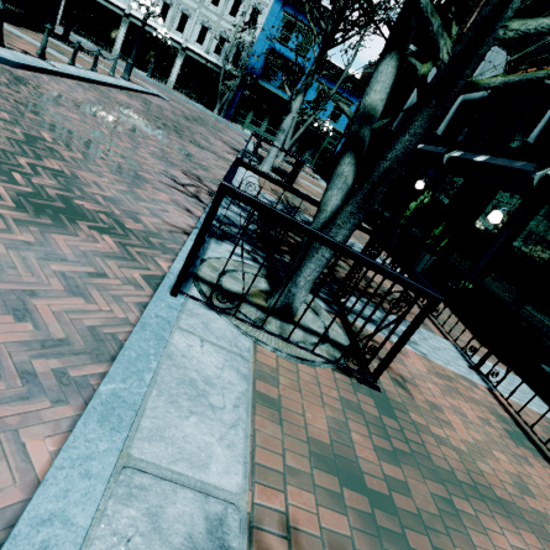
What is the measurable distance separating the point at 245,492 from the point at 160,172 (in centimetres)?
658

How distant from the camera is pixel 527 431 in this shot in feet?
15.7

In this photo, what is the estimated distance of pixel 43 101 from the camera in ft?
25.1

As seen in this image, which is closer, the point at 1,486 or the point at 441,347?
the point at 1,486

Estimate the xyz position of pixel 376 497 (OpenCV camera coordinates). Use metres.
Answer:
(0.63, 1.39, 2.40)

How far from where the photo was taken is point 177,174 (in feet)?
26.1

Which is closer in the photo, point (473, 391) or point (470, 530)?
point (470, 530)

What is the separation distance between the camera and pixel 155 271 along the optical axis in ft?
12.6

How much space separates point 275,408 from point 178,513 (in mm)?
1127

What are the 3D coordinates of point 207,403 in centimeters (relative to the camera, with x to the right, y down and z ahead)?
(-42, 78, 233)

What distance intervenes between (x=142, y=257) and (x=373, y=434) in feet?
8.84

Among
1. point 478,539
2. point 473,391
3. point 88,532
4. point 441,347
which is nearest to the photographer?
point 88,532

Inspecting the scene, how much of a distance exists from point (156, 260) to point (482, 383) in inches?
183

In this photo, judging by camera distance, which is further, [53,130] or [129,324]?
[53,130]

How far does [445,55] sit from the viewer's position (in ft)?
9.88

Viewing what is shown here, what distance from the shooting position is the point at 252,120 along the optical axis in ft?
118

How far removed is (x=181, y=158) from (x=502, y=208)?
25.4 ft

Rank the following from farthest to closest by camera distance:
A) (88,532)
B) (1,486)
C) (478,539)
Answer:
(478,539)
(1,486)
(88,532)

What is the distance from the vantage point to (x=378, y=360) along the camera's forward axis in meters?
4.40

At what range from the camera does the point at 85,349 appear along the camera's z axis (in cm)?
243

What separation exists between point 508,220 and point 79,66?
15014 mm

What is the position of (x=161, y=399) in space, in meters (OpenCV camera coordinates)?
(-0.65, 0.71, 2.17)

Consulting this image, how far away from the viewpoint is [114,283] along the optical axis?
3.26 m
